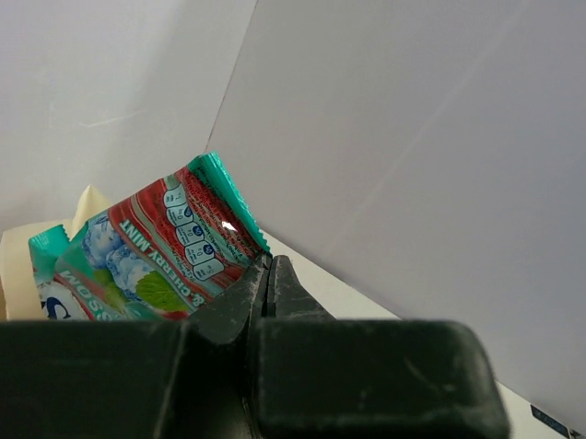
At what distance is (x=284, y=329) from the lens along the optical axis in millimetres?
34

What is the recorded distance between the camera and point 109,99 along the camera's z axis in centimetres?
44.1

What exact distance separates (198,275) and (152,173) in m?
0.57

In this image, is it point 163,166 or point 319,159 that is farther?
point 319,159

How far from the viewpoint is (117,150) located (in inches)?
20.44

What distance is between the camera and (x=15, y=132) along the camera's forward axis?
1.126 feet

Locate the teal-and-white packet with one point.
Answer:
(150, 251)

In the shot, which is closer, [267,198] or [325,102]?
[325,102]

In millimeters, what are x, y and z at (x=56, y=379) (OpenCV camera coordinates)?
(-21, 14, 31)

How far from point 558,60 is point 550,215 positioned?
27.6cm

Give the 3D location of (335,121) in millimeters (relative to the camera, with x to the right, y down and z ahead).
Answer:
(85, -194, 721)

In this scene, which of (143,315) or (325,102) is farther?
(325,102)

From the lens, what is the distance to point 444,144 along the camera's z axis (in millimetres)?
676

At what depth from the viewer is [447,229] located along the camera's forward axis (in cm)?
76.2

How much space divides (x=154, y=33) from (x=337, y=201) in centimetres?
49.8

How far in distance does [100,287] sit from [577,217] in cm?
79.0

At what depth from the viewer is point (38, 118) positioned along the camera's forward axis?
35.9 centimetres

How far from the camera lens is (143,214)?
0.15 meters
